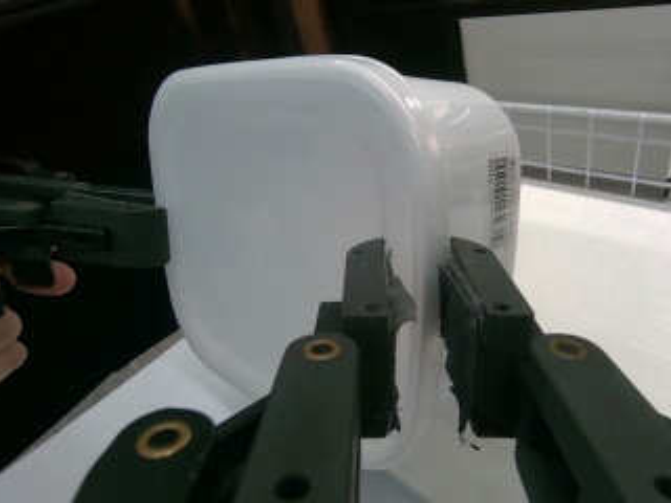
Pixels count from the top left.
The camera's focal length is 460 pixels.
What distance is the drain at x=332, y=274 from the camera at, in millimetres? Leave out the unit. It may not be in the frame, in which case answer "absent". absent
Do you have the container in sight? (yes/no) yes
